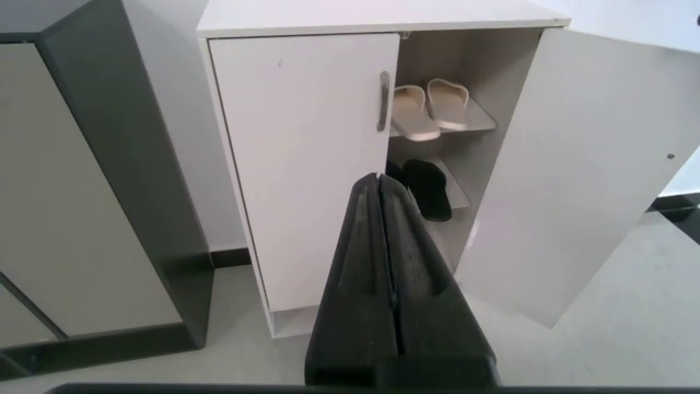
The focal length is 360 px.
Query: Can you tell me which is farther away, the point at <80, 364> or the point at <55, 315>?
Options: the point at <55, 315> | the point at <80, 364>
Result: the point at <80, 364>
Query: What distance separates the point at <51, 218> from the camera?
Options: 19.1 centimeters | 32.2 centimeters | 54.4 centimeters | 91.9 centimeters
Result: 54.4 centimeters
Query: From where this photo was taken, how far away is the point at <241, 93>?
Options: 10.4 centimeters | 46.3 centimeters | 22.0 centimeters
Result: 46.3 centimeters
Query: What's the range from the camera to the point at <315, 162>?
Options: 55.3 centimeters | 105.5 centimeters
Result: 55.3 centimeters
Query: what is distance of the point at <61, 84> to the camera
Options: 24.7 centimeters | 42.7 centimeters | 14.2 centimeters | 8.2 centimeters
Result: 42.7 centimeters
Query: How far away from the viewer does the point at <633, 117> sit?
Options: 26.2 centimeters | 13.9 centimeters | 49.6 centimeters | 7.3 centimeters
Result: 49.6 centimeters
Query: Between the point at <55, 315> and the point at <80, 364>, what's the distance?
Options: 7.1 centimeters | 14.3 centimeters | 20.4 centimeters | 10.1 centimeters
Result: 20.4 centimeters
